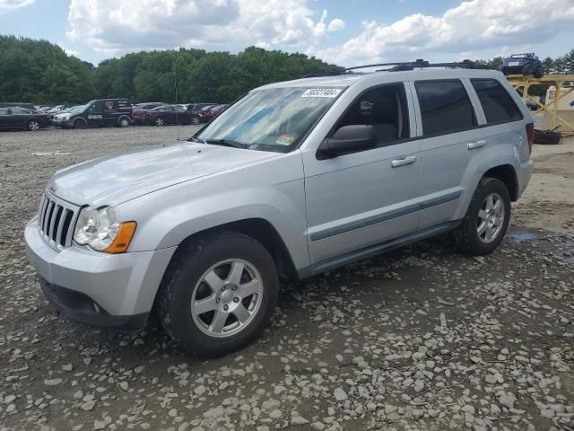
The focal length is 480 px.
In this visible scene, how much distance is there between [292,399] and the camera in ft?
8.98

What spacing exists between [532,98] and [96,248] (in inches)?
742

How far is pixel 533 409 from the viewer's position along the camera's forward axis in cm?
263

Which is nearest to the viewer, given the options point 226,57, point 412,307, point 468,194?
point 412,307

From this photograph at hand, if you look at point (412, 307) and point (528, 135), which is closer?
point (412, 307)

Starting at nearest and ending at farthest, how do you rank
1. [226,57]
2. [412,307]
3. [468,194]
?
[412,307] < [468,194] < [226,57]

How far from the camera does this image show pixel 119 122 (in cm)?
2848

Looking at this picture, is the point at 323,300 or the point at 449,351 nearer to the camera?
the point at 449,351

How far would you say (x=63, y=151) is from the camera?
15242 millimetres

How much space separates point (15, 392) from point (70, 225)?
3.35 feet

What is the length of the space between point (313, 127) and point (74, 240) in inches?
69.5

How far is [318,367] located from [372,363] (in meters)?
0.35

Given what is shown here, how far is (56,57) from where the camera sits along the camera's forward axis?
214 feet

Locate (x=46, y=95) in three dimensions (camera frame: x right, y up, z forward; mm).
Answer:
(-29438, 14637, 59188)

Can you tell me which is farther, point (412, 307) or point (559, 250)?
point (559, 250)

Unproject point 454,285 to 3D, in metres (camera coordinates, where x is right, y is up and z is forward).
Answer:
(1.45, -0.60, 4.21)

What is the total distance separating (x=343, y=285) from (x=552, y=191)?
555cm

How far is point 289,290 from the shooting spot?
416 centimetres

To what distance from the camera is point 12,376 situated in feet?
9.81

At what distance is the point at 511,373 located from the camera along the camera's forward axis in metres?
2.95

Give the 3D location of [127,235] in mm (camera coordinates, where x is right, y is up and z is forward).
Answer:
(-886, -112, 2695)

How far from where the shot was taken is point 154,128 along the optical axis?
27.2 metres

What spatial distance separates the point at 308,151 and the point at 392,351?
146cm
